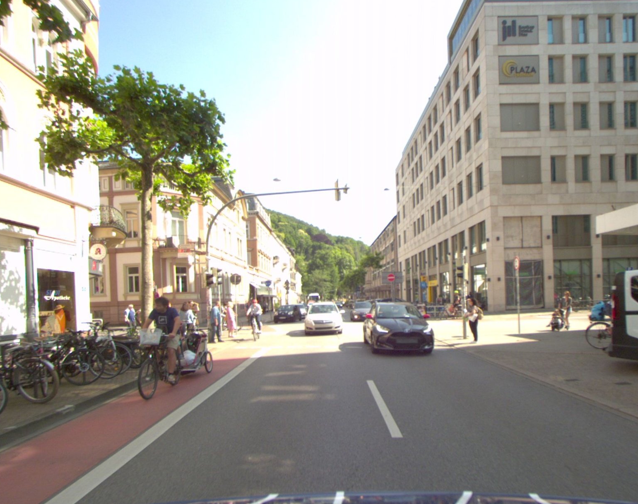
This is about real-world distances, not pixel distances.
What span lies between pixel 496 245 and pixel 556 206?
19.3 ft

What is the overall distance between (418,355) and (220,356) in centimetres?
647

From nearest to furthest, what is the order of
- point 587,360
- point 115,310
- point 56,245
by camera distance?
1. point 587,360
2. point 56,245
3. point 115,310

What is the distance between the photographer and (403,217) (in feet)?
216

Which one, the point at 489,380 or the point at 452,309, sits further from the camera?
the point at 452,309

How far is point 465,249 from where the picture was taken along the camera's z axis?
36.3 meters

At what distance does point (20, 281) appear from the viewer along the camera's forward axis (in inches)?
519

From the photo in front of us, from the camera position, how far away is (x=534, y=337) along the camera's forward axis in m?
14.2

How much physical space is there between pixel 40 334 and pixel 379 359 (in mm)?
12599

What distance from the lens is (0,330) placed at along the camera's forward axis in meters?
12.1

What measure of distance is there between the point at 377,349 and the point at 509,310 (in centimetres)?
2342

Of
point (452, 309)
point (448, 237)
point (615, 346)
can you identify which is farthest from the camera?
point (448, 237)

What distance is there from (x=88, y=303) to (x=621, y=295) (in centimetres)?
1778

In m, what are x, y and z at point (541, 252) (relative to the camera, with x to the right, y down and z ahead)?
(18.48, 0.07, 30.25)

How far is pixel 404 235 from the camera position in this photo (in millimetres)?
65638

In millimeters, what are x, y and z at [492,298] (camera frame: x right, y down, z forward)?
(14445, 3822, 30092)

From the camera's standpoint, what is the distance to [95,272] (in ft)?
56.4

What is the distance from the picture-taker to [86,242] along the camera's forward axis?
53.9 ft

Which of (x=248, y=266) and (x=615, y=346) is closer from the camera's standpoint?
(x=615, y=346)

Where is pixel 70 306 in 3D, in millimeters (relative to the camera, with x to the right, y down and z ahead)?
(-9690, 2222, 15325)

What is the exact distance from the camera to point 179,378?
7.34 metres

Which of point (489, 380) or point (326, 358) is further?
point (326, 358)

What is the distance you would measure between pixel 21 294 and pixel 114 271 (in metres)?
17.7
